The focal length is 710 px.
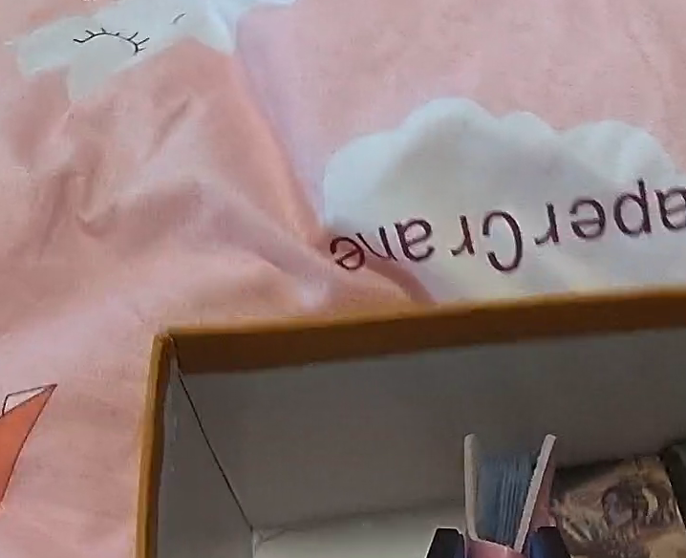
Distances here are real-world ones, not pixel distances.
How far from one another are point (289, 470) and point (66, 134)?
8.28 inches

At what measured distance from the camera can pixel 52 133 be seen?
329 mm

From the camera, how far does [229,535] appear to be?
21.4 cm

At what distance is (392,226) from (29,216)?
164mm

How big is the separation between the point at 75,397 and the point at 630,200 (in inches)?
9.02

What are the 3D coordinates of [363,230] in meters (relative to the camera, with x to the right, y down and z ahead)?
(0.008, -0.020, 0.290)

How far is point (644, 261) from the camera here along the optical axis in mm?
266

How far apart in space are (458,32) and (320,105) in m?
0.070

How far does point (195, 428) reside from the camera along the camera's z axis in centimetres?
18.9

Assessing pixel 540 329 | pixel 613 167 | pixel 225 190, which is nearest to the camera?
pixel 540 329

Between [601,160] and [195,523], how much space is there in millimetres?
205

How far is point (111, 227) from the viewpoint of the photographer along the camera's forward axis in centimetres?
30.8

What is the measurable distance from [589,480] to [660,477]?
0.088 feet

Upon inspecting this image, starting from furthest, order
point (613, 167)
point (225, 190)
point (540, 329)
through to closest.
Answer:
1. point (225, 190)
2. point (613, 167)
3. point (540, 329)

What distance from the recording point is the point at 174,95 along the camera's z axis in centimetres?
34.3

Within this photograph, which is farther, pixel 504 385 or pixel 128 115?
pixel 128 115

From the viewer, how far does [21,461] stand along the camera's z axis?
242 millimetres

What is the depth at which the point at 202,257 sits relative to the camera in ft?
0.978

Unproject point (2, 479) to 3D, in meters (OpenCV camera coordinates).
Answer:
(-0.131, 0.068, 0.239)

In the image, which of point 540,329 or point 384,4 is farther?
point 384,4

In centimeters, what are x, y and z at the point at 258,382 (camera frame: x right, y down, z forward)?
(-2.2, 2.6, 18.0)

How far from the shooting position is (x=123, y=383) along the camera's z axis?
10.28 inches
